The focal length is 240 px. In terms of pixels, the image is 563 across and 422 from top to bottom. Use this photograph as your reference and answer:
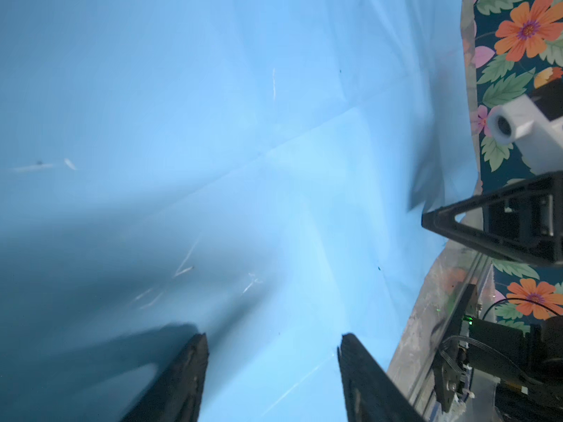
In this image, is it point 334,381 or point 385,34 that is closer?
point 334,381

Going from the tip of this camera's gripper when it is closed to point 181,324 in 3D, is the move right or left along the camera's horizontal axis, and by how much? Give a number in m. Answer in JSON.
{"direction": "left", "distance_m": 0.037}

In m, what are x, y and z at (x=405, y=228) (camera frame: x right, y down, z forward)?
(0.114, 0.015, 0.219)

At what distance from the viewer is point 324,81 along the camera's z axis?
0.139 m

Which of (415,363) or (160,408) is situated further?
(415,363)

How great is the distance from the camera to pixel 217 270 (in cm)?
10.1

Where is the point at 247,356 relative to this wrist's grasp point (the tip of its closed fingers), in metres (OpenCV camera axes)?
(-0.014, 0.014, 0.019)

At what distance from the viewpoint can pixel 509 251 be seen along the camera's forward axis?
0.613 feet

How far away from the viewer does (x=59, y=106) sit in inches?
2.58

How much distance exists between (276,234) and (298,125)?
0.181 ft

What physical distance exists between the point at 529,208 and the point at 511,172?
435 millimetres

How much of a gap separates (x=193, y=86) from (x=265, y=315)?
0.102m

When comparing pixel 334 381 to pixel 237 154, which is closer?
pixel 237 154

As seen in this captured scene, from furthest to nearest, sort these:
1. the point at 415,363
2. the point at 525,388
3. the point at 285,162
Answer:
the point at 525,388
the point at 415,363
the point at 285,162

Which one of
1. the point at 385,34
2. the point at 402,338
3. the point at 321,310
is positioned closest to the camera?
the point at 321,310

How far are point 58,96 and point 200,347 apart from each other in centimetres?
8.9

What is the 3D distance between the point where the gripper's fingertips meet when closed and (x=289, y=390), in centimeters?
5.7

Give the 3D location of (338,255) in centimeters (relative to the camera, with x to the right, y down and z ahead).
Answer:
(3.6, 2.7, 15.3)

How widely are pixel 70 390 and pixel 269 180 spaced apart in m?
0.098

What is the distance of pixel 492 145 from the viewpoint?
1.678 feet

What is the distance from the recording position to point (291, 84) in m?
0.122

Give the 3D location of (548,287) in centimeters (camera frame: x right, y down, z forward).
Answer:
(56.9, 15.1, 51.2)

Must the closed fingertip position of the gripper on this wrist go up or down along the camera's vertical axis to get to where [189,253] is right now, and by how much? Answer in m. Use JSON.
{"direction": "up", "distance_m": 0.036}

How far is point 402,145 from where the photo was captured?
0.682ft

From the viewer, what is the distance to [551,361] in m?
0.273

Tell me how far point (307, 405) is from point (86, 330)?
0.125m

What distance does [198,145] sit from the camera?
0.298 ft
